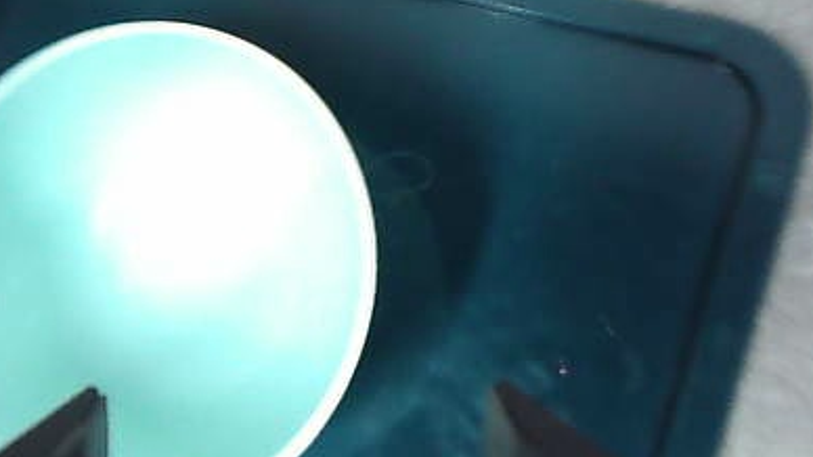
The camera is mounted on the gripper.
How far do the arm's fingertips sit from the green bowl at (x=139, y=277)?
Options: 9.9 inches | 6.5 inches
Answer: 6.5 inches
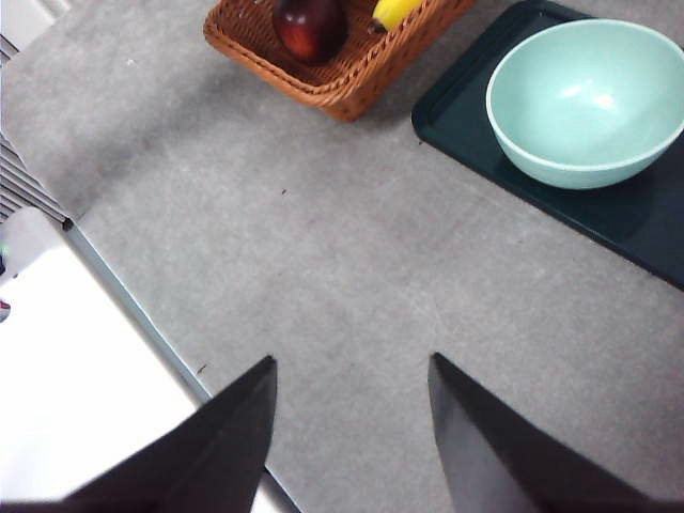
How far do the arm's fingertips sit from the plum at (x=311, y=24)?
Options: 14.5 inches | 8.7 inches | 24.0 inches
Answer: 14.5 inches
